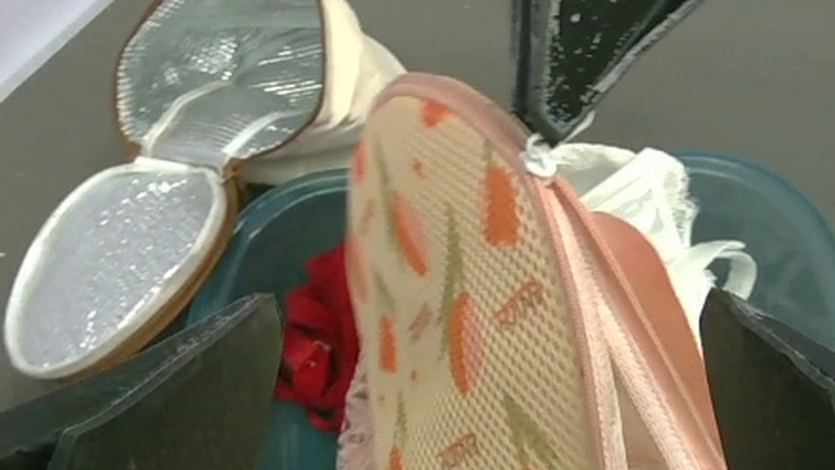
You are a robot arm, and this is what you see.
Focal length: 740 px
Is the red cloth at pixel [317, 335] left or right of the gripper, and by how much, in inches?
Probably 3.9in left.
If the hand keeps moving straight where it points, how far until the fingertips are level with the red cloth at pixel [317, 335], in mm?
Estimated 147mm.
